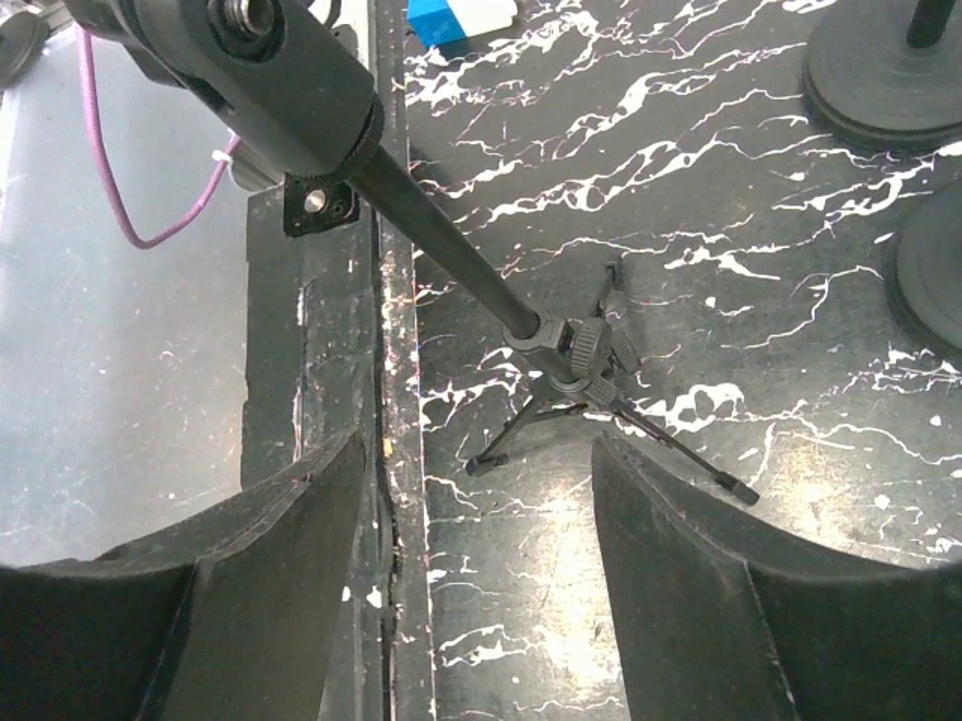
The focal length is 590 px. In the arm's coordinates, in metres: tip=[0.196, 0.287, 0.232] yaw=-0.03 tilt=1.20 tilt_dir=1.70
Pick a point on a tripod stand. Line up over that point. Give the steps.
Tripod stand: pixel (208, 51)
Where the gripper would land: (615, 504)
Gap right in the picture: about -0.001 m
Gap up in the picture: about 0.037 m
Picture right, in the arm's axes = (cos(yaw), sin(yaw)) = (cos(-0.03), sin(-0.03)) = (1.000, -0.030)
Picture up, in the arm's axes = (-sin(yaw), cos(yaw)) = (0.030, 1.000)
Move = gap right * picture right + gap up * picture up = -0.001 * (1.000, -0.030) + 0.037 * (0.030, 1.000) = (0.000, 0.037) m
Goal = tip + move = (0.196, 0.287) + (0.000, 0.037) = (0.196, 0.324) m
Distance to move = sqrt(0.000^2 + 0.037^2) = 0.037 m
Lined up already (within 0.02 m)? 0.037 >= 0.02, so no
